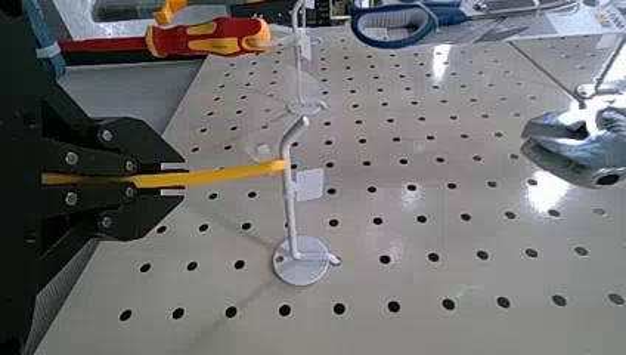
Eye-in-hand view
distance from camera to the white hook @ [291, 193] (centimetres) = 14.3
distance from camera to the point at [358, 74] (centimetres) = 36.3
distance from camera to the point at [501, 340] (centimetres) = 15.4
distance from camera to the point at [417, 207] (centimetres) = 21.6
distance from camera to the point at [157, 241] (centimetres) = 20.7
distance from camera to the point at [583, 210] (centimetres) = 20.7
